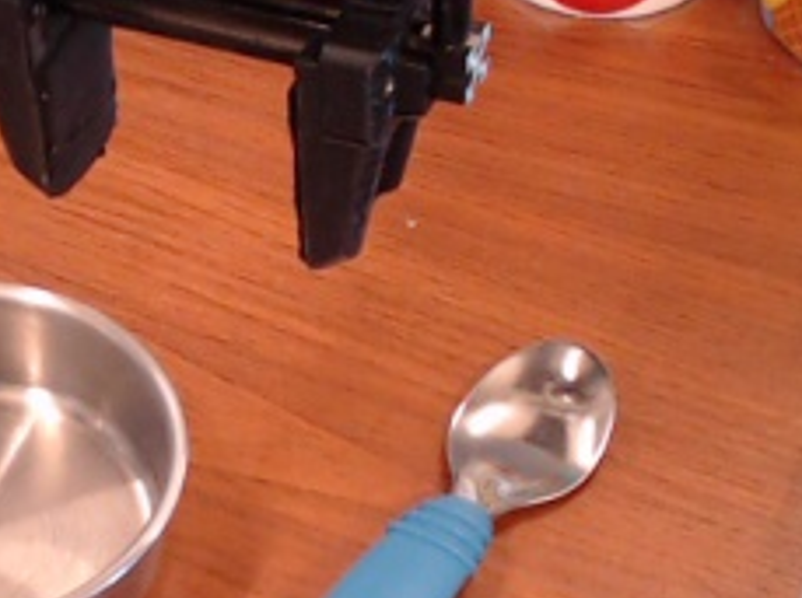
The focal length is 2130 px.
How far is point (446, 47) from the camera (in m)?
0.339
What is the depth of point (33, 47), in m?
0.368
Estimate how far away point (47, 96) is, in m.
0.378
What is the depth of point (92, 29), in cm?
38.8
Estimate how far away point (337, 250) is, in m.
0.368
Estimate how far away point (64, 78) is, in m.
0.383
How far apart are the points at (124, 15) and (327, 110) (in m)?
0.043
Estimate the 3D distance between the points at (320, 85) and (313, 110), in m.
0.006
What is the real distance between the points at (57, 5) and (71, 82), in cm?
2.0
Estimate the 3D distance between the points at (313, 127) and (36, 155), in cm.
6.1
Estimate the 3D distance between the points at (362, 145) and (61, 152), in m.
0.067
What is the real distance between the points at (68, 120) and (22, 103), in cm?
1.4
